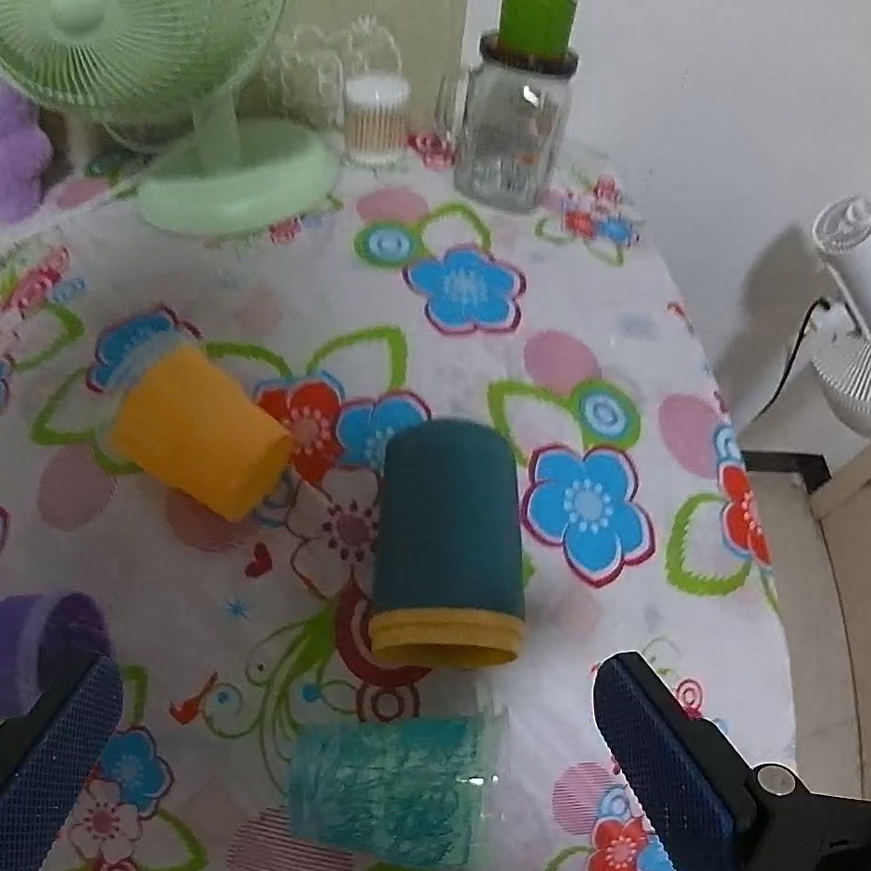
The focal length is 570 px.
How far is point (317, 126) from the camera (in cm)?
46.9
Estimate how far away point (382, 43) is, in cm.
39.0
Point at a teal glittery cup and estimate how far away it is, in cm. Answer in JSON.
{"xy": [390, 788], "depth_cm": 18.2}
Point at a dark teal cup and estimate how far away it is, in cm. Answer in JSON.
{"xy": [450, 547], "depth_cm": 23.0}
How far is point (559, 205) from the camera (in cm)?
42.0
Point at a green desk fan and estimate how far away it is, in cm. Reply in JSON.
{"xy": [140, 27], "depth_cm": 21.0}
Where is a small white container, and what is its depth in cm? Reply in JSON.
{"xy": [376, 119], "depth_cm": 39.7}
